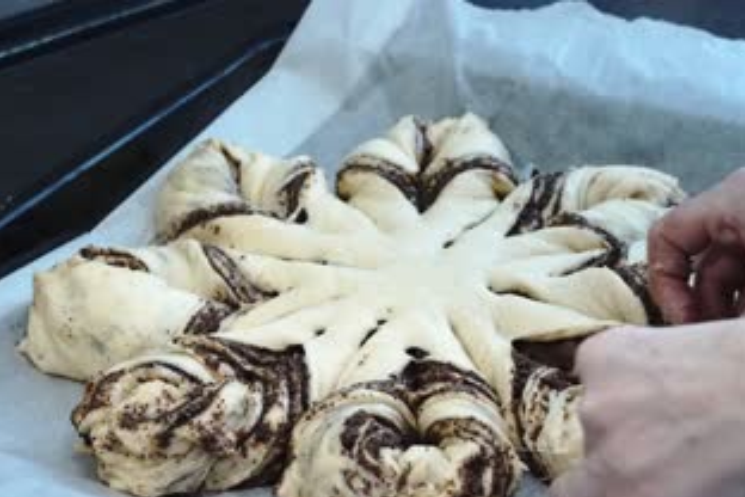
**i need the depth for the star-shaped pastry
Answer in cm. A rough figure will do. Say it as you would aloud.**
one hundred fourteen centimetres

**i need the depth for the spot at (512, 242)
Answer in cm. A rough figure will do. Say it as you would aloud.**
one hundred twenty-two centimetres

**i need the depth for the spot at (743, 479)
Answer in cm. A rough figure will do. Say it as you would aloud.**
eighty-nine centimetres

**i need the depth for the spot at (457, 158)
Answer in cm. A rough figure will do. Say it as you would aloud.**
one hundred twenty-nine centimetres

